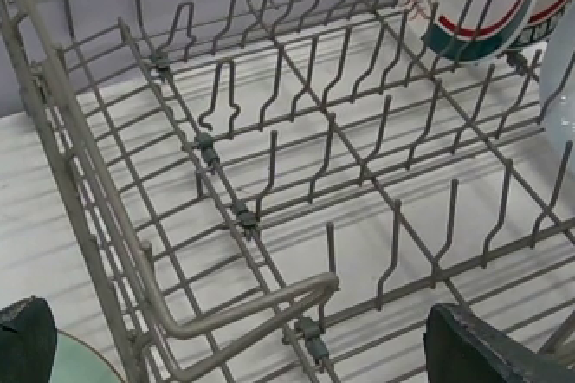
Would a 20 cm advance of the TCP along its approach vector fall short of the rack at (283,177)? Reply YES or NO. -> YES.
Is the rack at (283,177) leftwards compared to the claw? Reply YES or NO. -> NO.
